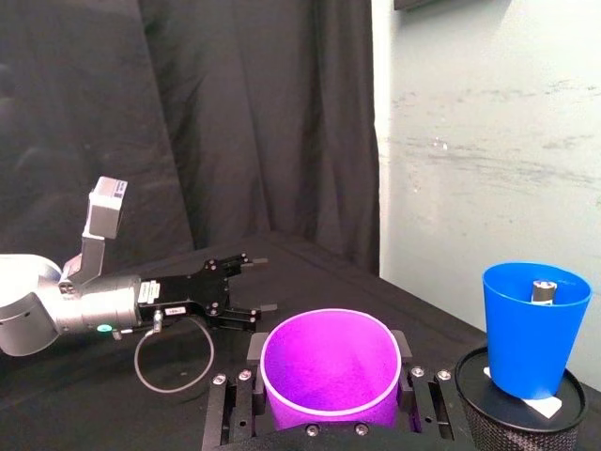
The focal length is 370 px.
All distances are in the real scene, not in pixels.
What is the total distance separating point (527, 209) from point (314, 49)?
1.861ft

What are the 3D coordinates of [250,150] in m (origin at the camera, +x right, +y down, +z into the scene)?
(-0.115, -0.176, 0.864)

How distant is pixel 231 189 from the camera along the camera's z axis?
0.877m

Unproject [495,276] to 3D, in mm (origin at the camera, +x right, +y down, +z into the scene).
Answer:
(147, 38, 276)

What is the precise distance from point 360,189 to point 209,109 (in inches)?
16.58

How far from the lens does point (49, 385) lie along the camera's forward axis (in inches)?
18.20

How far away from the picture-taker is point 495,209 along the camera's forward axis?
2.455 feet

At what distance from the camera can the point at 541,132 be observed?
25.04 inches

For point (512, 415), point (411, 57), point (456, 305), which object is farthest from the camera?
point (456, 305)

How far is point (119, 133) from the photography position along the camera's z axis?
72.3 centimetres

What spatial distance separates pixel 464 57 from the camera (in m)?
0.723

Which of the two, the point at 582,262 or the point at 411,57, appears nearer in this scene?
the point at 582,262

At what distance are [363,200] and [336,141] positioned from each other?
170 mm

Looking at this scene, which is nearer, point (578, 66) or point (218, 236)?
point (578, 66)

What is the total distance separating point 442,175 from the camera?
84.0 cm

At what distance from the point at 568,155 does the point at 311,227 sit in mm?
580

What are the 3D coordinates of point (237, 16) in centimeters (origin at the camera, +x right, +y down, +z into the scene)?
(-13.0, -43.7, 76.5)

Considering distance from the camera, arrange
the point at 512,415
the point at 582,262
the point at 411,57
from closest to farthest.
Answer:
1. the point at 512,415
2. the point at 582,262
3. the point at 411,57

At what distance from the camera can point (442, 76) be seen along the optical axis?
775 mm

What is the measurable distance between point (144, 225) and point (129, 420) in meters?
0.475

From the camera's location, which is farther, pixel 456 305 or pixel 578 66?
pixel 456 305

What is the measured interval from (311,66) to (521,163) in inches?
19.45

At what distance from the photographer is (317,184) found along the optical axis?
0.961 m
